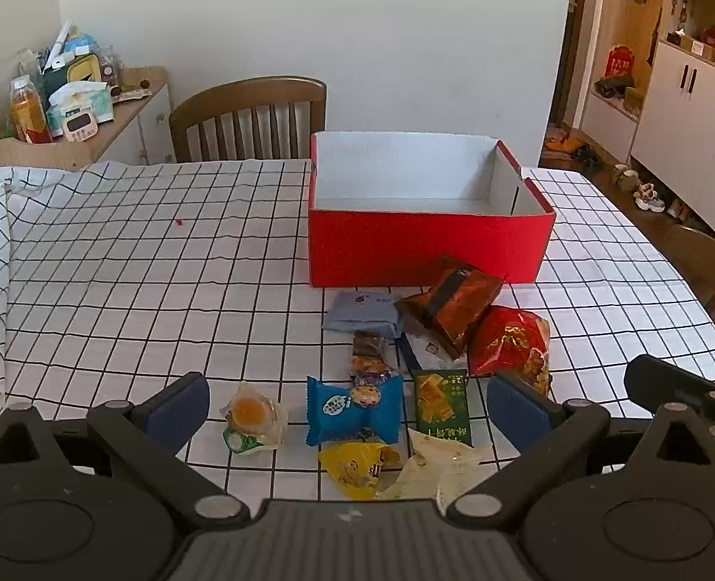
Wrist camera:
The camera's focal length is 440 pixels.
The camera sees the green packet near (440, 403) at a depth of 0.379 meters.
Between the checked tablecloth near (117, 278) and the blue packet near (354, 409), the one more in the foreground is the blue packet.
The depth of the empty red box near (425, 246) is 0.477 meters.
Looking at the brown bag near (452, 302) and the wooden chair near (250, 118), the camera sits closer to the brown bag.
